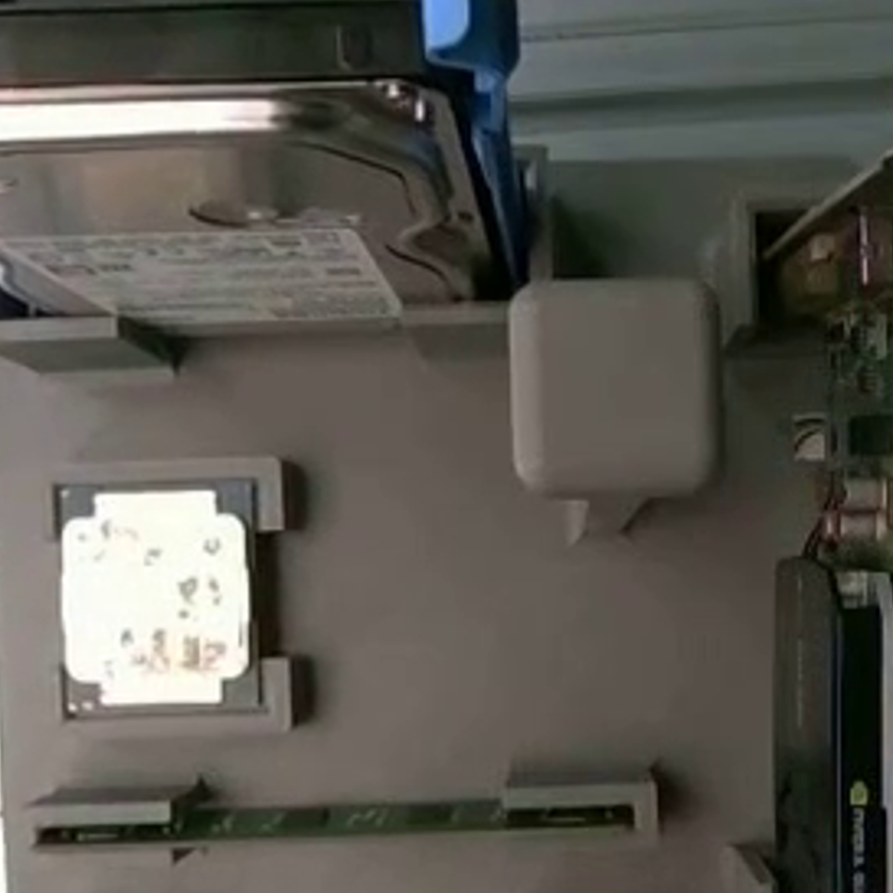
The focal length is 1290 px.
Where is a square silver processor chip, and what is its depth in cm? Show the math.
Pixel: (161, 564)
Edge pixels: (152, 493), (159, 706)
Size in the image = sqrt((159 - 152)^2 + (706 - 493)^2) = 213 px
True size ≈ 5.0 cm
Distance from the camera = focal length * true size / size in the image = 1290 * 5.0 / 213 = 30.3 cm
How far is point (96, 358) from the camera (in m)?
0.30
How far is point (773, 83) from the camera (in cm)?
32.3
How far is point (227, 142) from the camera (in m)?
0.18
